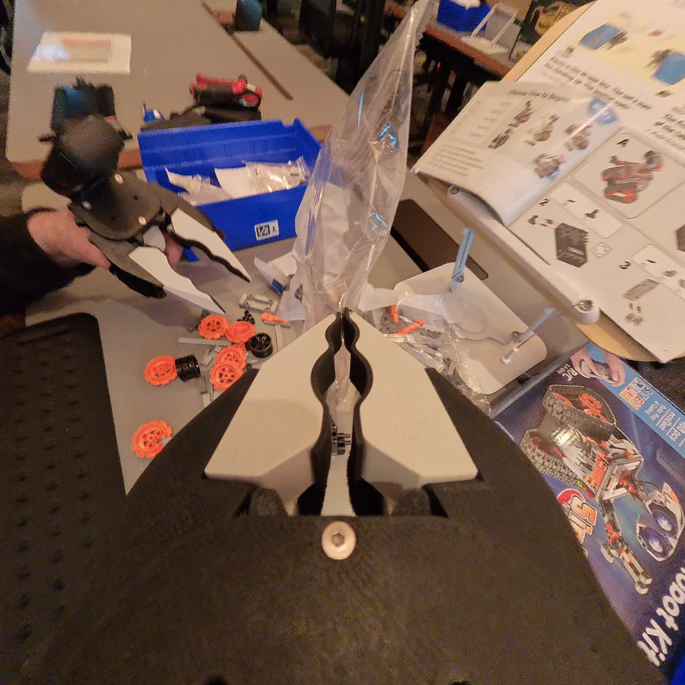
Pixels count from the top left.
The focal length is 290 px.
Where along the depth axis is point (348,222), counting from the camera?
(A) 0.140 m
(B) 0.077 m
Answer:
(A)
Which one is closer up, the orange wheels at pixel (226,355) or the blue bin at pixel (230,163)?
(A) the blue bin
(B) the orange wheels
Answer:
(B)
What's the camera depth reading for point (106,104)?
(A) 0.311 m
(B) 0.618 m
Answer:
(B)
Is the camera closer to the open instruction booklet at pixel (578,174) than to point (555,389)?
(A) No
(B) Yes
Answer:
(B)
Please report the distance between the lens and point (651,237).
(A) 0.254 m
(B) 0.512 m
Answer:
(A)
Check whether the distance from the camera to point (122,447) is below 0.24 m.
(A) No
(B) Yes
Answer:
(A)
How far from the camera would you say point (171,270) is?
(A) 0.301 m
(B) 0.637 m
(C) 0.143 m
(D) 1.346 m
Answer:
(A)
